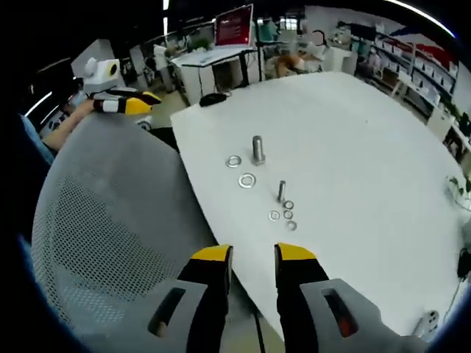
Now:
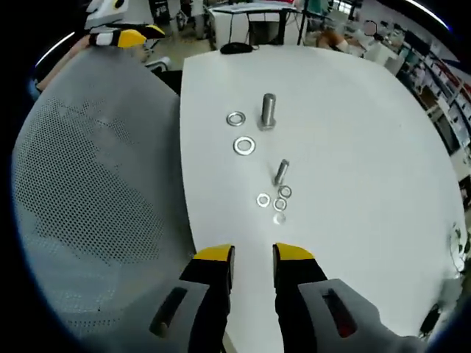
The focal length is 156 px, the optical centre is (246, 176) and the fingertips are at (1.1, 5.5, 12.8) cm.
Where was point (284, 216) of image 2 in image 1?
[293, 223]
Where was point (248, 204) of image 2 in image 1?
[263, 222]
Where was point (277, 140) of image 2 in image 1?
[270, 170]
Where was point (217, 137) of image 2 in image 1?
[223, 179]
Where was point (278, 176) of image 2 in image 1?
[280, 195]
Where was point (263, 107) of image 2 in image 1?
[253, 148]
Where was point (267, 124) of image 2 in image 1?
[260, 160]
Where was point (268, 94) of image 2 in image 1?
[255, 137]
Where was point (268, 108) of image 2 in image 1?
[257, 147]
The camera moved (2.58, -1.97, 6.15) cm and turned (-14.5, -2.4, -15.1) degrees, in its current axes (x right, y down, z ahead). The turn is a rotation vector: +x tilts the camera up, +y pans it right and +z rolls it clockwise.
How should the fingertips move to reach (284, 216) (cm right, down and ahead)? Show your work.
Same point in image 1: (293, 223)
Lens distortion: too large to triangulate
Depth by eye ≈ 20.8 cm
Right of the camera ≈ 5.2 cm
Down from the camera ≈ 5.5 cm
Offset = (right, down, depth) − fingertips = (5.2, 5.5, 20.8) − (1.1, 5.5, 12.8) = (4.1, 0.0, 8.0) cm
Between the fingers? no
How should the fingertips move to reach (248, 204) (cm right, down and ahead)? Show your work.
Same point in image 1: (263, 222)
Lens distortion: too large to triangulate
Depth by eye ≈ 21.6 cm
Right of the camera = (x − centre x) × depth ÷ focal length = (248 − 246) × 21.6 ÷ 156 = 0.3 cm
Down from the camera = (y − centre y) × depth ÷ focal length = (204 − 176) × 21.6 ÷ 156 = 3.9 cm
Offset = (right, down, depth) − fingertips = (0.3, 3.9, 21.6) − (1.1, 5.5, 12.8) = (-0.8, -1.6, 8.8) cm
Between the fingers? no
